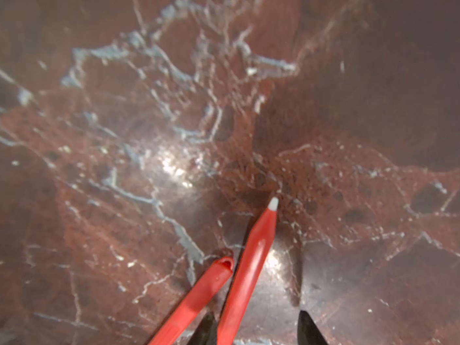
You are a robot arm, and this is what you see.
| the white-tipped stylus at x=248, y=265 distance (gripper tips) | 1.1 in. |
